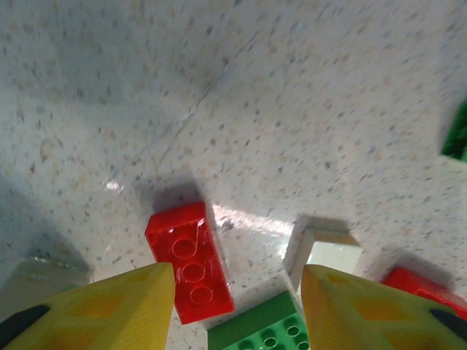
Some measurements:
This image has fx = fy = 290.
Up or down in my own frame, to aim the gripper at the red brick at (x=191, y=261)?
Down
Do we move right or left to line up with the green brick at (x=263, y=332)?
Right
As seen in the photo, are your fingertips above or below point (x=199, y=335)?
Above
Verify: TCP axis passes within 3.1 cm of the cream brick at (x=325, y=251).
No
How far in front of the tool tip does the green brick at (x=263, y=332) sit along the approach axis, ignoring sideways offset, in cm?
4.6 cm
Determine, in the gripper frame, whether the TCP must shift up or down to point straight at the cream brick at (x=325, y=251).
Down
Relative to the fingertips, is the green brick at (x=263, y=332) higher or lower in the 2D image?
Lower
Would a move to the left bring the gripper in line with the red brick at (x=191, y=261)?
Yes
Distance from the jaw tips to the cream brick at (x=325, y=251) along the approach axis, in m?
0.060 m
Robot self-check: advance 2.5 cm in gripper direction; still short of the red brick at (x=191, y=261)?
Yes
